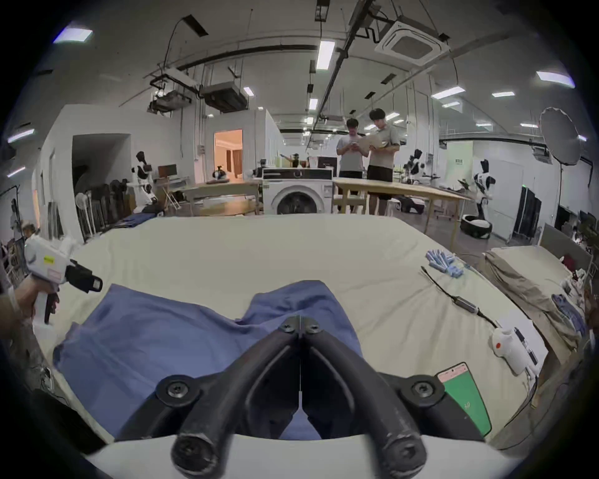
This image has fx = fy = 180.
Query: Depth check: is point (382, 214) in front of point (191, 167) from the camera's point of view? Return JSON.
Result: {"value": true}
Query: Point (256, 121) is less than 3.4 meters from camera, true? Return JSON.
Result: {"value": false}
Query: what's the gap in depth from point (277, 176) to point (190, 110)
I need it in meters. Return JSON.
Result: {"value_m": 2.84}
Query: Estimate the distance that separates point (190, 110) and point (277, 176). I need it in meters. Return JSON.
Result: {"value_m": 5.97}
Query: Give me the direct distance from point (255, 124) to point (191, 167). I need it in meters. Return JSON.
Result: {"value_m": 2.69}
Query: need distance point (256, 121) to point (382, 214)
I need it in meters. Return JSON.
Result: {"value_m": 5.46}
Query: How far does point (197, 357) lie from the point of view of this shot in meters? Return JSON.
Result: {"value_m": 0.21}
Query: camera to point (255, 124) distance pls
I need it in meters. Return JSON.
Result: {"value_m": 5.29}
